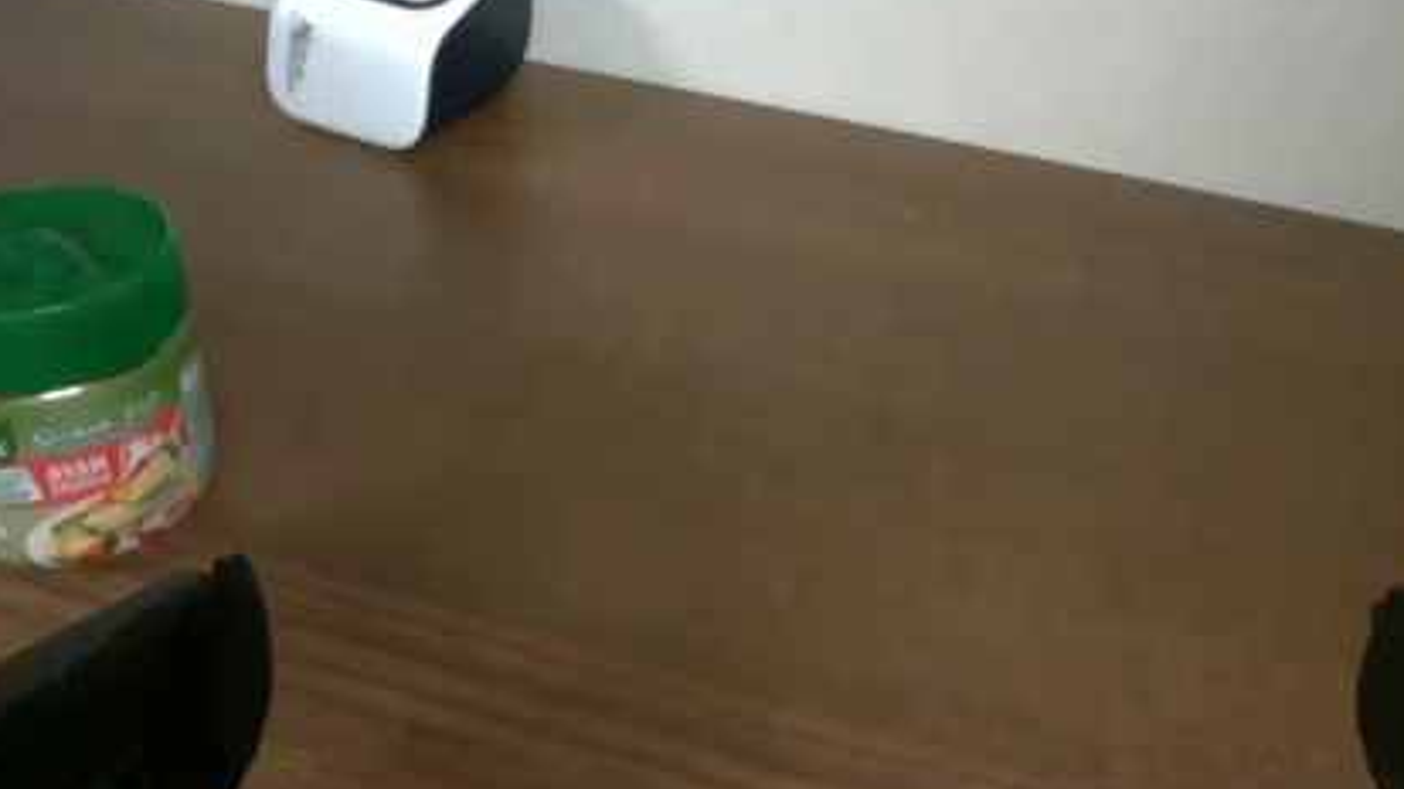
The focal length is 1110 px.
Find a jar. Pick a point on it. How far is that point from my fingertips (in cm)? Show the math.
Where the fingertips would meet: pixel (783, 643), depth ≈ 9.5 cm
Jar: pixel (28, 277), depth ≈ 26.7 cm
Ahead = object depth − fingertip depth = 26.7 − 9.5 = 17.2 cm
Right of the fingertips ≈ -18.4 cm
Down from the fingertips ≈ -2.5 cm
Straight-line distance = √(ahead² + right² + down²) = √(17.2² + (-18.4)² + (-2.5)²) = 25.3 cm
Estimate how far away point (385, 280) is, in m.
0.435
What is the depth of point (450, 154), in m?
0.531
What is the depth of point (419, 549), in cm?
31.8
